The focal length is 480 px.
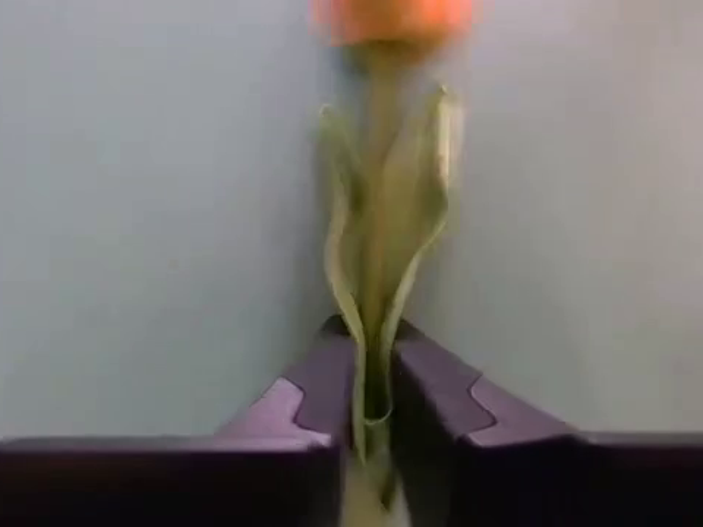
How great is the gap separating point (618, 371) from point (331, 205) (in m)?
0.075

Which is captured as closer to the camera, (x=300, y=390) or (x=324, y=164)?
(x=300, y=390)

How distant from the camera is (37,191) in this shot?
0.106m

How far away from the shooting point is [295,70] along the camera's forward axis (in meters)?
0.112

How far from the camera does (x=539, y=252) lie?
0.365 ft

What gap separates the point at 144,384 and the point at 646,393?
11.2 cm

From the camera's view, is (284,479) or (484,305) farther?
(484,305)

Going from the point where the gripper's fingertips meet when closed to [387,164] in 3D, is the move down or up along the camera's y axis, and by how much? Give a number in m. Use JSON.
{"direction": "up", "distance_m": 0.039}

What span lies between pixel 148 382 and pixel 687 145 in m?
0.137

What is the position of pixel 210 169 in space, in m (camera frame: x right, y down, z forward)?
(-0.033, -0.022, 0.109)

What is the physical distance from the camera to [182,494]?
0.112ft

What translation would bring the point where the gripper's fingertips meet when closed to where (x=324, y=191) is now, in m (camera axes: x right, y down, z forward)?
(-0.011, -0.034, 0.000)

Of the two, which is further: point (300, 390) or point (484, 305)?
point (484, 305)

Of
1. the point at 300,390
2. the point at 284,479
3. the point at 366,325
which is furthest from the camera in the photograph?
the point at 366,325

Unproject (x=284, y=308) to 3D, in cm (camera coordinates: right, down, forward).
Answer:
(-1.5, 1.0, 10.7)

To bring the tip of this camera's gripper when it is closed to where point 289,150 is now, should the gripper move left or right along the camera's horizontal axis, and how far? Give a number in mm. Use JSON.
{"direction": "left", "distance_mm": 20}

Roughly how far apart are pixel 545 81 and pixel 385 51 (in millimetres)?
39

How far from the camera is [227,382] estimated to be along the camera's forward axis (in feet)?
0.344

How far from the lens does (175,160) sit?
0.109 m

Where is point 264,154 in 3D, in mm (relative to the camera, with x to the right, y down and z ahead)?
(-20, -25, 110)

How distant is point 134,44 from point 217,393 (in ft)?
0.277

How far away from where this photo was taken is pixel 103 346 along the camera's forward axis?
10.4cm

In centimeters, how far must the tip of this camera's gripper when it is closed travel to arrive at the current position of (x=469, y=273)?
2.6

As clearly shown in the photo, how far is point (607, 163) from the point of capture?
11.4 centimetres

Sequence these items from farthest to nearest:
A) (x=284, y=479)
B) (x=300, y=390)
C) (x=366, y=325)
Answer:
1. (x=366, y=325)
2. (x=300, y=390)
3. (x=284, y=479)

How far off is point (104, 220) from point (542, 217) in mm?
101

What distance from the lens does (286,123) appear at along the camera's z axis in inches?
4.36
